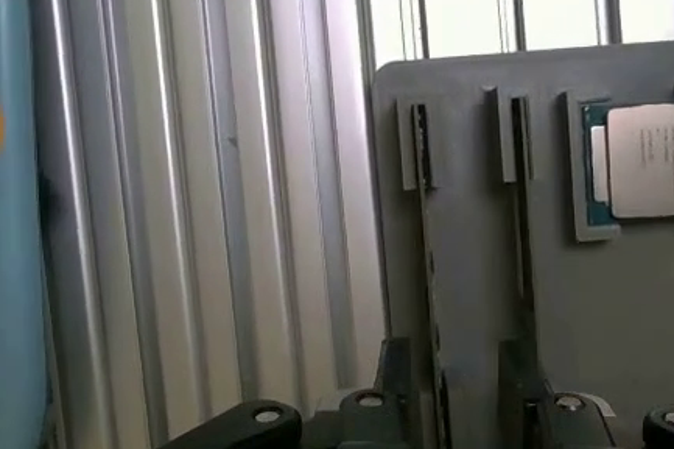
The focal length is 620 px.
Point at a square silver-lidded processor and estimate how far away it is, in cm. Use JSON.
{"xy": [659, 167], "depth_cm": 23.0}
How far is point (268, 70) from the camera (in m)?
0.250
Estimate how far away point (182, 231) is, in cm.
25.0
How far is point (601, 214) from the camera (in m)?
0.234
